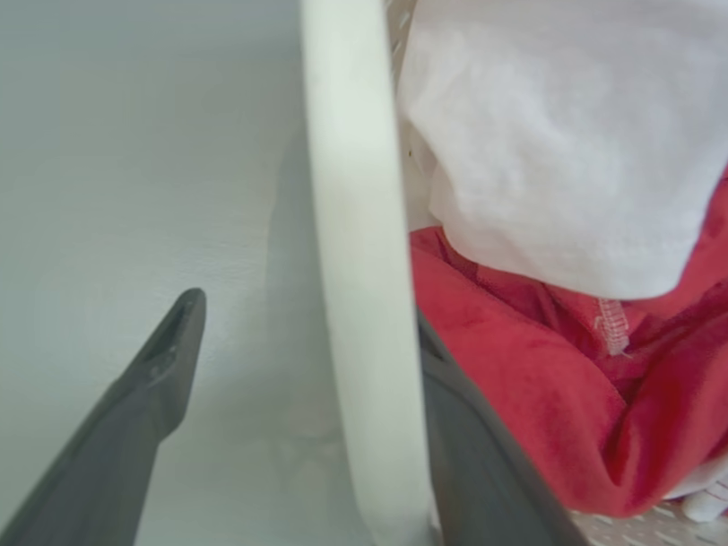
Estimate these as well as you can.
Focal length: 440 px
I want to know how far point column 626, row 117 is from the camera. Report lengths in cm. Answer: 13 cm
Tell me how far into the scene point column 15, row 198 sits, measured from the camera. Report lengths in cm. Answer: 22 cm
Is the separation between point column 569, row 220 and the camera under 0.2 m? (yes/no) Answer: yes
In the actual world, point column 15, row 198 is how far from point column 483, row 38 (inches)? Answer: 10 in
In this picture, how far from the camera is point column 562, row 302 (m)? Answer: 0.16 m
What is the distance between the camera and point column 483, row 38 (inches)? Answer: 5 in
